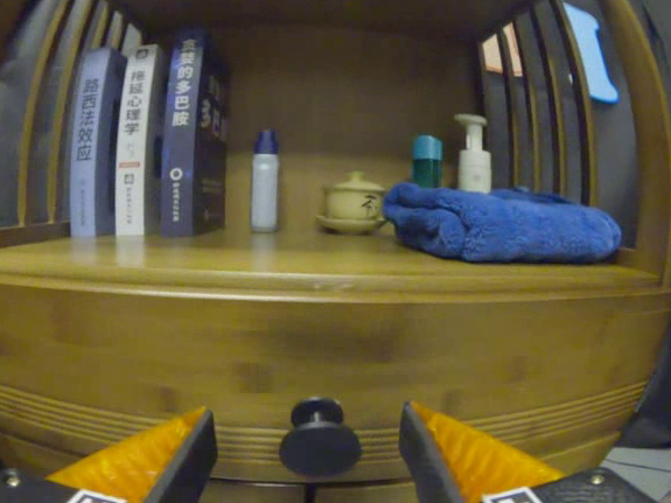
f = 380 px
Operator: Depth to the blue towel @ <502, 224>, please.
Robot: 24.5 cm
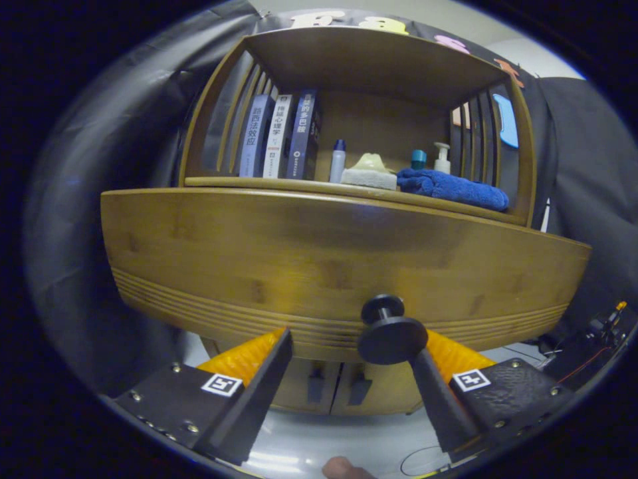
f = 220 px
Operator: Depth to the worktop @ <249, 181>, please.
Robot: 25.4 cm
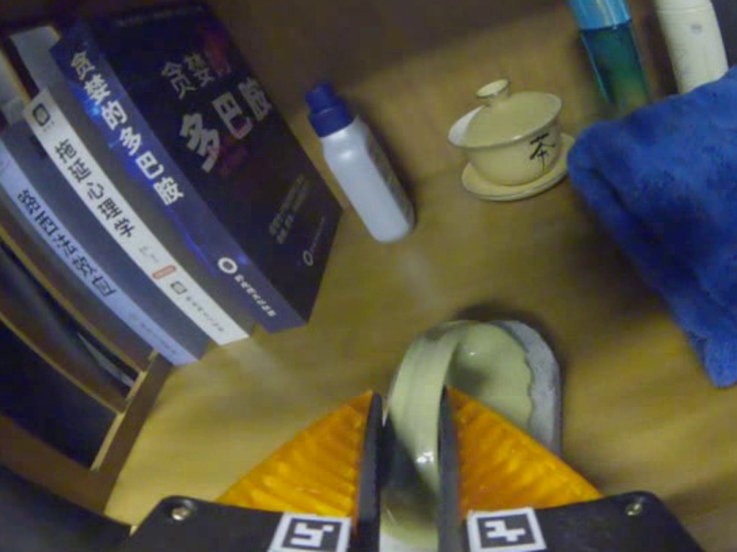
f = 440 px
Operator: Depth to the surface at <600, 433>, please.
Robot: 15.3 cm
